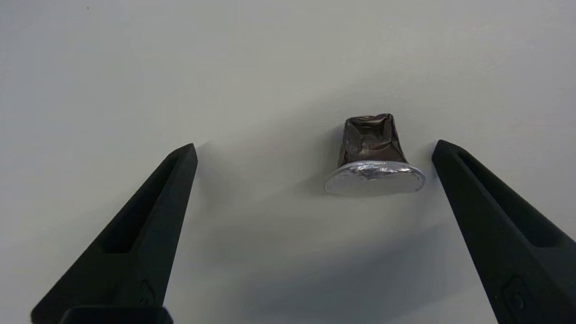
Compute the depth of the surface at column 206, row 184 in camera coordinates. 0.140 metres
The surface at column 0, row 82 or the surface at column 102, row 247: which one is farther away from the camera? the surface at column 0, row 82
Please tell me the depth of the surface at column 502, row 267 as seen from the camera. 0.078 metres
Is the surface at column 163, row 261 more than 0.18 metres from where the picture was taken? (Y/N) N
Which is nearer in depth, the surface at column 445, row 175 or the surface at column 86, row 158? the surface at column 445, row 175
